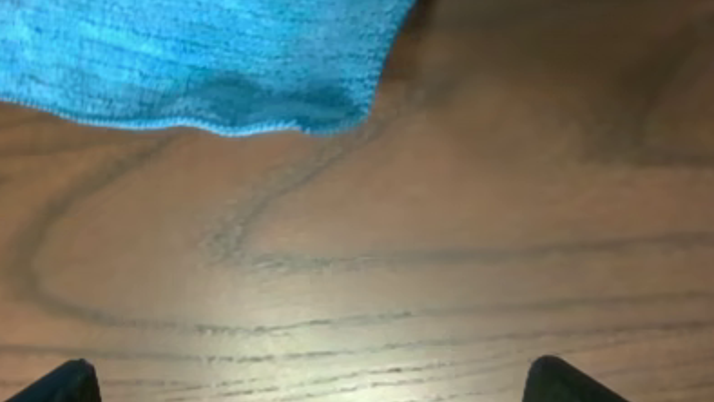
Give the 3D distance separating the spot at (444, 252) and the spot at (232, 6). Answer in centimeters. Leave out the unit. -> 11.5
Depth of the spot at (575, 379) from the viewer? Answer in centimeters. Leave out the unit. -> 8.7
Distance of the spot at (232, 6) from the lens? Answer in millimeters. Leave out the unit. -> 206
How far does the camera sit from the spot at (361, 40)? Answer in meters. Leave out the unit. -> 0.180
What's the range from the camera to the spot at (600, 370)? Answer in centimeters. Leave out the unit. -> 20.0
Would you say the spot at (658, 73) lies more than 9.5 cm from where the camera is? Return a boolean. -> True
